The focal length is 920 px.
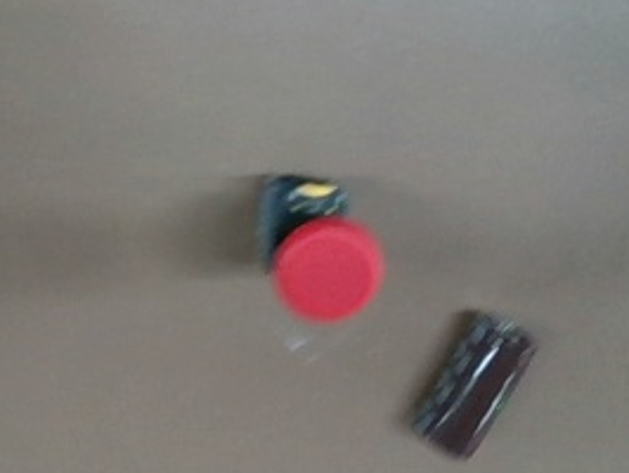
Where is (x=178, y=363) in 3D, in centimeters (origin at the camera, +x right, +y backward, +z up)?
(-6.1, -41.0, -5.6)

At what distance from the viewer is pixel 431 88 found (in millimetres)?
394

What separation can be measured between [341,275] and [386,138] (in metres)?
0.090

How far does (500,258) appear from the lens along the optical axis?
42.5 centimetres

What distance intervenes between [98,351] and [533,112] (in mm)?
216

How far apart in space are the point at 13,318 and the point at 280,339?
0.389 ft

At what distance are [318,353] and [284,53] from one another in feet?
0.449

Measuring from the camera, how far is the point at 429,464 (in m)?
0.451

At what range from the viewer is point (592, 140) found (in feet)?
1.363

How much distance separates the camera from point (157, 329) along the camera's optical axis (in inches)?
15.86

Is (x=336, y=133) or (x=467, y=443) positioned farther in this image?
(x=467, y=443)

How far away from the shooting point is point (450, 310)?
1.404ft

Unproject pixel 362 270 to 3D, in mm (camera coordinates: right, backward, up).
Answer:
(16, -330, -12)

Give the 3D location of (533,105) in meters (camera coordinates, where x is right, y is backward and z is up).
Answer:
(0.093, -0.405, 0.057)

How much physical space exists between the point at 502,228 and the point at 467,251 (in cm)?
1.9

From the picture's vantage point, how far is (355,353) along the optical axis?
0.426 metres

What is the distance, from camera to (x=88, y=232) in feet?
1.258

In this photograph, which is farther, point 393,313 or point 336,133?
point 393,313

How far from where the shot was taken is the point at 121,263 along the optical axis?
0.390 metres

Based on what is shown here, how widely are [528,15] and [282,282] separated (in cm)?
16.2
